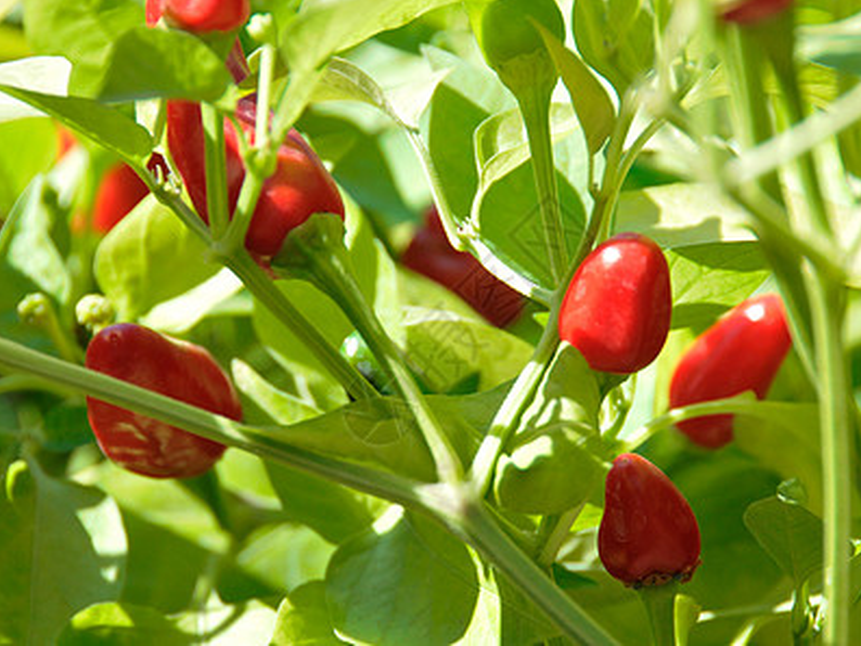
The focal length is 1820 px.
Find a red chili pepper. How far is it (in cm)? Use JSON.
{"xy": [278, 189], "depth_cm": 23.9}
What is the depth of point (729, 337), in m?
0.299
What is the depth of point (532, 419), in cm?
22.9
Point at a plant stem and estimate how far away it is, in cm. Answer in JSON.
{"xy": [376, 337], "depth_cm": 23.3}
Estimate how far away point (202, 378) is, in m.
0.263
